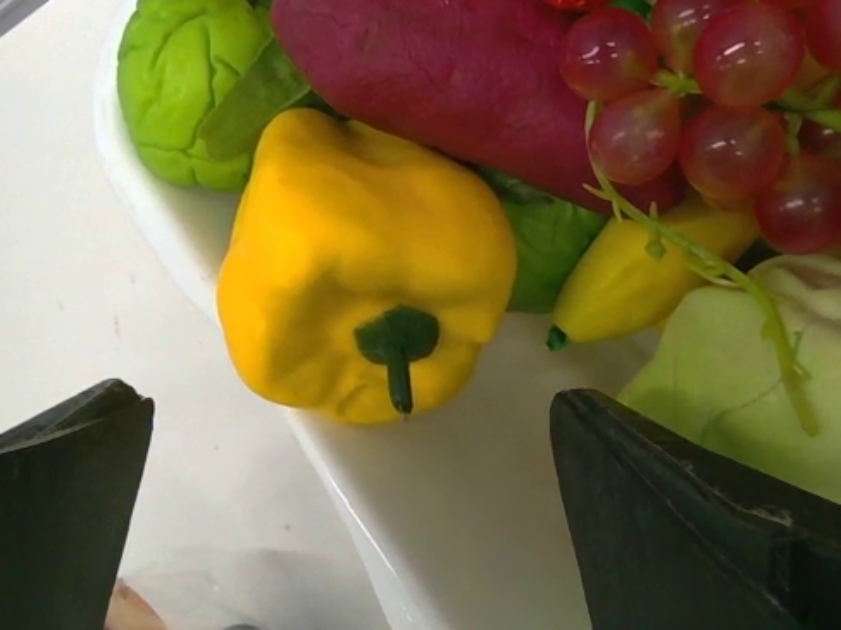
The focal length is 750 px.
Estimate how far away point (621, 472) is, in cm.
11.2
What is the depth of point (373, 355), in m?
0.184
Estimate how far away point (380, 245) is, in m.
0.167
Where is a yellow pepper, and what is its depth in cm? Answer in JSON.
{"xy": [367, 271], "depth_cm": 16.9}
